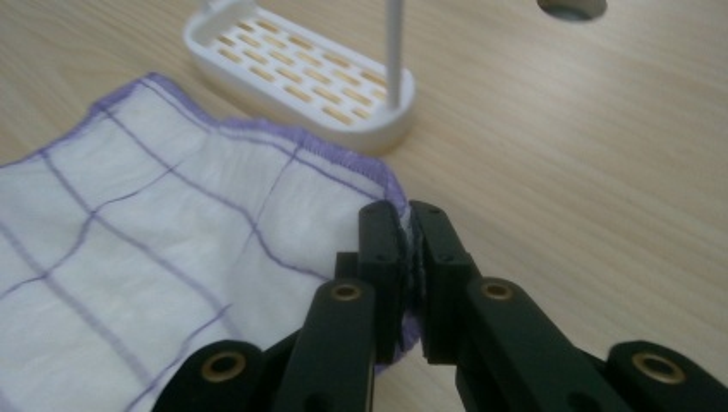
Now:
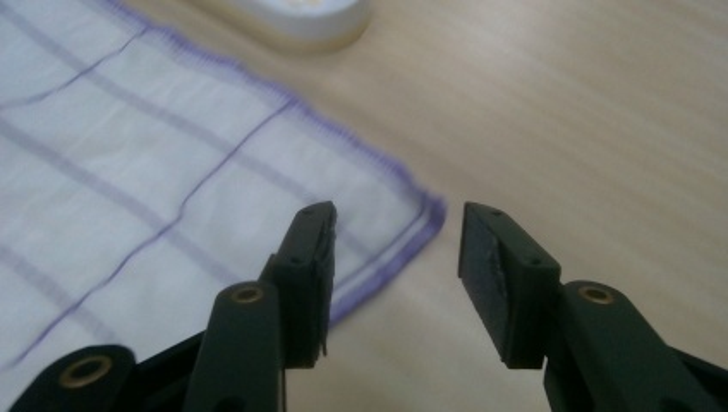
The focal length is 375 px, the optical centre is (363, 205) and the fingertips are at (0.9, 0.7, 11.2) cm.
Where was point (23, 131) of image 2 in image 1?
[115, 227]
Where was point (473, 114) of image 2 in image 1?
[513, 218]
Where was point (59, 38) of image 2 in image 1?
[157, 148]
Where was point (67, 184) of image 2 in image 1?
[153, 269]
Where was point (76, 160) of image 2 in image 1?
[157, 250]
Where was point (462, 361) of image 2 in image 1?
out of view
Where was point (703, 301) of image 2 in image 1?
out of view
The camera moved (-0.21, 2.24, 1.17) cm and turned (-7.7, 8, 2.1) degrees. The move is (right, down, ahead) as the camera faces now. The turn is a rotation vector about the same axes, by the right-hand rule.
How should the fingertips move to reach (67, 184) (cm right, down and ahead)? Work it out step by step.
In image 1: (153, 269)
Lens distortion: small
Without the rotation = (153, 269) rotated by (7.7, -8, -2.1) degrees = (84, 231)
Shift in y = 231 - 184 = 47 px
Pixels from centre = 231 - 205 = 26 px
Depth = (focal length * move down - pixels from centre * move ahead) / shift = (375 * 2.24 - 26 * 1.17) / 47 = (840 - 30.42) / 47 = 809.58 / 47 = 17.2 cm
Right of the camera = (x - centre x) * depth / focal length = (67 - 363) * 17.2 / 375 = -13.6 cm
Down from the camera = (y - centre y) * depth / focal length = (184 - 205) * 17.2 / 375 = -1.0 cm
From the fingertips = (right, down, depth) - fingertips = (-13.6, -1.0, 17.2) - (0.9, 0.7, 11.2) = (-14.5, -1.7, 6.0) cm
Would the fingertips close on that exact spot? no
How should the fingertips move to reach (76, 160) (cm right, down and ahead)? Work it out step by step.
In image 1: (157, 250)
Lens distortion: small
Without the rotation = (157, 250) rotated by (7.7, -8, -2.1) degrees = (86, 210)
Shift in y = 210 - 160 = 50 px
Pixels from centre = 210 - 205 = 5 px
Depth = (focal length * move down - pixels from centre * move ahead) / shift = (375 * 2.24 - 5 * 1.17) / 50 = (840 - 5.85) / 50 = 834.15 / 50 = 16.7 cm
Right of the camera = (x - centre x) * depth / focal length = (76 - 363) * 16.7 / 375 = -12.8 cm
Down from the camera = (y - centre y) * depth / focal length = (160 - 205) * 16.7 / 375 = -2.0 cm
From the fingertips = (right, down, depth) - fingertips = (-12.8, -2.0, 16.7) - (0.9, 0.7, 11.2) = (-13.7, -2.7, 5.5) cm
Would the fingertips close on that exact spot? no
